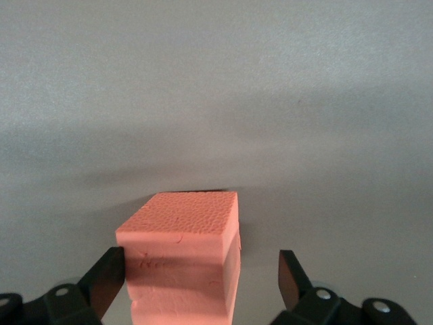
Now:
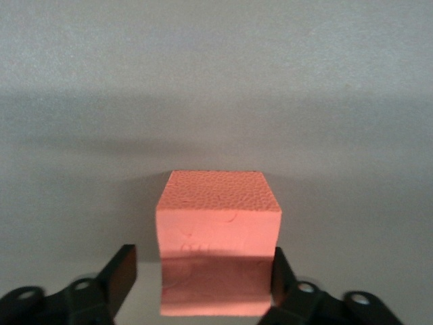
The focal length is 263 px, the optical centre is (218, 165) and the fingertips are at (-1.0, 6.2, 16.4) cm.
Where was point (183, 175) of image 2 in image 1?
[162, 197]
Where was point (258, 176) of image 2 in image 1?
[230, 196]
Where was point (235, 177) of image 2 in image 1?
[208, 198]
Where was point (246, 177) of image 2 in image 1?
[218, 197]
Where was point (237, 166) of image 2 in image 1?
[215, 185]
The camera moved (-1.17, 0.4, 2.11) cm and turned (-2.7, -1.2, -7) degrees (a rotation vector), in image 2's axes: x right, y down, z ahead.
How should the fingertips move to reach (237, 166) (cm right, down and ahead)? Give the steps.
In image 1: (215, 185)
Lens distortion: small
Corrected for the turn = (215, 185) rotated by (2.7, 1.2, 7) degrees = (219, 172)
Disparity in x = 219 - 237 = -18 px
Pixels from centre = 219 - 218 = 1 px
Depth = (focal length · move right - pixels from centre · move ahead) / disparity = (263 · (-1.17) - 1 · 2.11) / (-18) = (-307.71 - 2.11) / (-18) = -309.82 / (-18) = 17.2 cm
Right of the camera = (x - centre x) · depth / focal length = (237 - 218) · 17.2 / 263 = 1.2 cm
Down from the camera = (y - centre y) · depth / focal length = (166 - 165) · 17.2 / 263 = 0.1 cm
Offset = (right, down, depth) - fingertips = (1.2, 0.1, 17.2) - (-1.0, 6.2, 16.4) = (2.2, -6.1, 0.8) cm
Between the fingers? no
